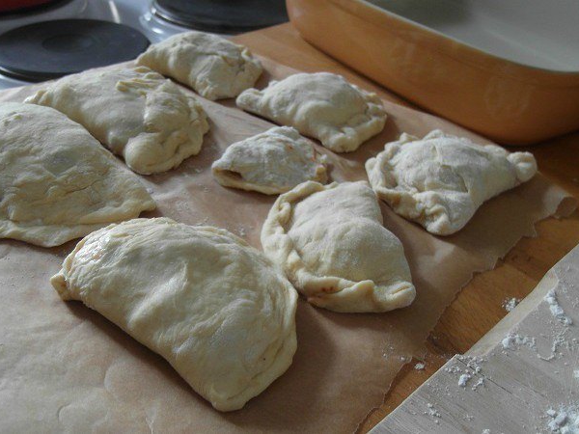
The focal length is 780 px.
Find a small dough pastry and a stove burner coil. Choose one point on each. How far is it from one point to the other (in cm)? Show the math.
Small dough pastry: pixel (189, 303), depth ≈ 50.8 cm
Stove burner coil: pixel (62, 48), depth ≈ 80.4 cm
Difference across the image ≈ 28.2 cm
Depth difference = 80.4 − 50.8 = 29.6 cm
Straight-line distance = √(difference across the image² + depth difference²) = √(28.2² + 29.6²) = 40.9 cm
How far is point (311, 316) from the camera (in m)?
0.552
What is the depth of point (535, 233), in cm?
64.4
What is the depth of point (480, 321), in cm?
56.1
